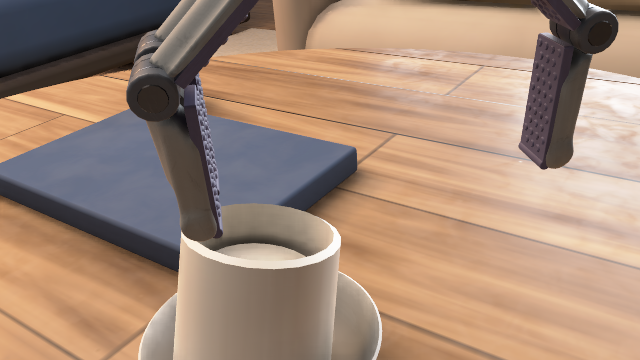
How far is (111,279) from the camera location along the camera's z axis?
465 mm

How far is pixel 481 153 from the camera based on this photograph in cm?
61.8

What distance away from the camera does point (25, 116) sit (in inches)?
32.13

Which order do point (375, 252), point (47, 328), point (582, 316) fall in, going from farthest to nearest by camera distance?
point (375, 252)
point (47, 328)
point (582, 316)

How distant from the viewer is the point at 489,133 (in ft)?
2.17

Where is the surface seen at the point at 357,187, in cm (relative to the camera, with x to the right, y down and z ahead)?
(3.7, 0.7, 57.1)

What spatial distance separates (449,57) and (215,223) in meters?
0.80

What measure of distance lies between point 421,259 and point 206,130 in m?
0.29

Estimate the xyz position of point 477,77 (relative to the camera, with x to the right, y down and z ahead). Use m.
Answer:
(0.225, -0.146, 0.832)

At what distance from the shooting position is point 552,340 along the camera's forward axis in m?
0.38

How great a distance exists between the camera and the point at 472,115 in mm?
711

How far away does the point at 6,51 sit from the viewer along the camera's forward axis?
2082 millimetres

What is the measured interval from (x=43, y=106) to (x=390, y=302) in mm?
654

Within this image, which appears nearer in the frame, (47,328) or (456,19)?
(47,328)

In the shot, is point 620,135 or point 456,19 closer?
point 620,135

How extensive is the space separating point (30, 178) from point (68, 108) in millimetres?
288

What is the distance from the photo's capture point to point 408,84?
2.709ft

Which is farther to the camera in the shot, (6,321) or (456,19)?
(456,19)

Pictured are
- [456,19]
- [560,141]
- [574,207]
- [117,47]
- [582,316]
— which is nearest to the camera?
[560,141]

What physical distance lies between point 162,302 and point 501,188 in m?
0.32

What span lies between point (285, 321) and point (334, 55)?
0.75 metres

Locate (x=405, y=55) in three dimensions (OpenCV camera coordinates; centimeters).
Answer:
(13.9, -20.3, 95.1)

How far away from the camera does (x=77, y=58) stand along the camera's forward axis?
231.9 cm
